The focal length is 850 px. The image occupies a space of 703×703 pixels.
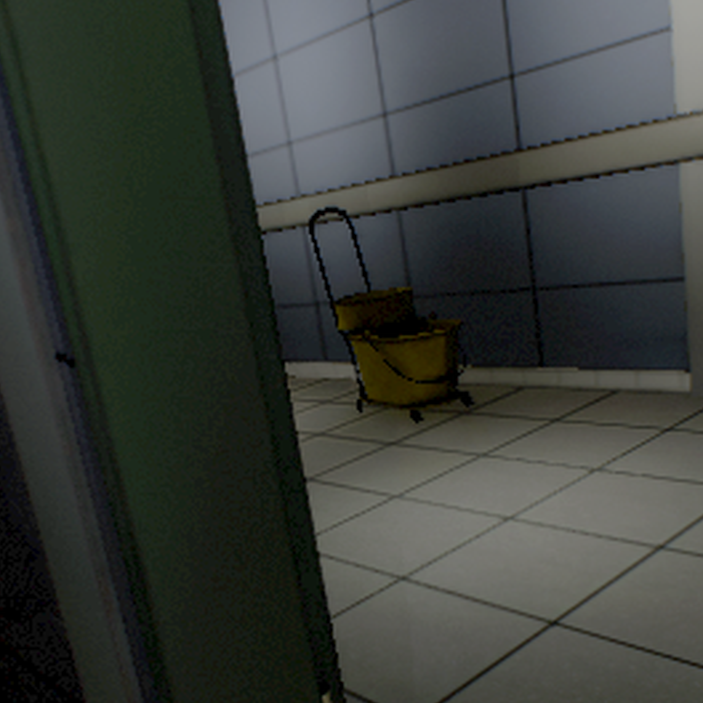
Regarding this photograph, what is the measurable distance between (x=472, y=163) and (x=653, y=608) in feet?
9.03

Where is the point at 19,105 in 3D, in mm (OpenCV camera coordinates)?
(-307, -221, 790)

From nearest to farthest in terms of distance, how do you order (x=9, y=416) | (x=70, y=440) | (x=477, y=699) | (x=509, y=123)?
(x=70, y=440)
(x=9, y=416)
(x=477, y=699)
(x=509, y=123)

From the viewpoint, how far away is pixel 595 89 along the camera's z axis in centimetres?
389

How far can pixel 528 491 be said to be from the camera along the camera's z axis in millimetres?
2959

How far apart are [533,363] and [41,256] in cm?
378

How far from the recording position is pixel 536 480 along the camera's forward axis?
3053mm

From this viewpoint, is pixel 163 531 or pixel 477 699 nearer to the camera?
pixel 163 531

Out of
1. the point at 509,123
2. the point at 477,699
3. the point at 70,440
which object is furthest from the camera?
the point at 509,123

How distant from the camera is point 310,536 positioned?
1.12 metres

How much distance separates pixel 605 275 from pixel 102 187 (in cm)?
348

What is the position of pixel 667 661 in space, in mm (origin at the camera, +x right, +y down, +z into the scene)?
(666, 671, 1816)

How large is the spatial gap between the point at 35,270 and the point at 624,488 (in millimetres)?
2409

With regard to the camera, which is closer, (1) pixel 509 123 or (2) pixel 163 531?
(2) pixel 163 531

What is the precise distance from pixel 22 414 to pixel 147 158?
313mm

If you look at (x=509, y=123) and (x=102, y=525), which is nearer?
(x=102, y=525)

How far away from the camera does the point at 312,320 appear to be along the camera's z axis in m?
5.57

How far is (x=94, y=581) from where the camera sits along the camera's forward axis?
893 millimetres

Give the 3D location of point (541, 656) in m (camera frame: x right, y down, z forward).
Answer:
(0.42, 0.70, 1.90)

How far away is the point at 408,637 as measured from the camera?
2061 millimetres

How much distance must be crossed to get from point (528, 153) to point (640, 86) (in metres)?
0.55

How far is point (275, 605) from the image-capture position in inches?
38.3

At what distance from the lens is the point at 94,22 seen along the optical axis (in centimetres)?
82
